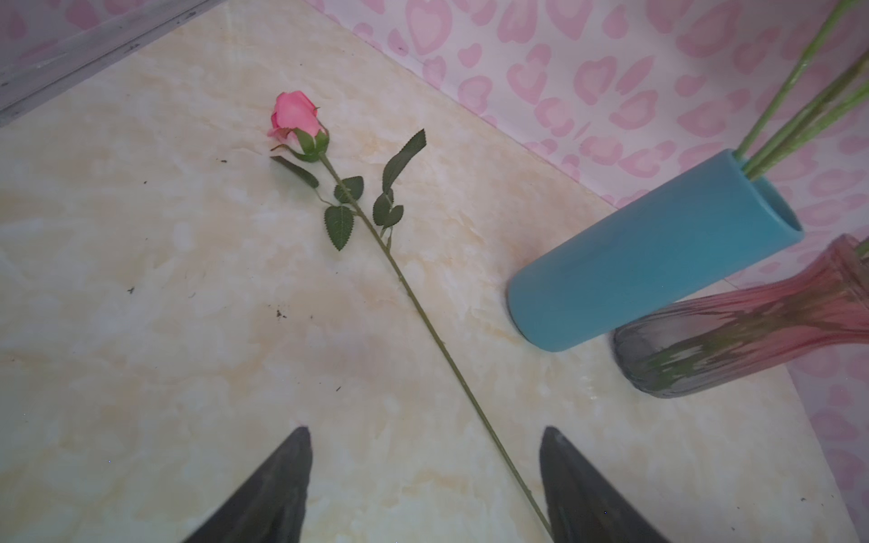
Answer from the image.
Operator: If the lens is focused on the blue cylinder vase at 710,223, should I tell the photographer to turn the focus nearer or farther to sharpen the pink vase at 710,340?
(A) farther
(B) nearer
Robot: (A) farther
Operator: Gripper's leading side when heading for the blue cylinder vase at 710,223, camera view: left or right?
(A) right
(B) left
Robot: (A) right
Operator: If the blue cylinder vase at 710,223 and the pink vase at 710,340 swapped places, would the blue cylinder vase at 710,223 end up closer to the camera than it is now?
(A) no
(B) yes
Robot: (A) no
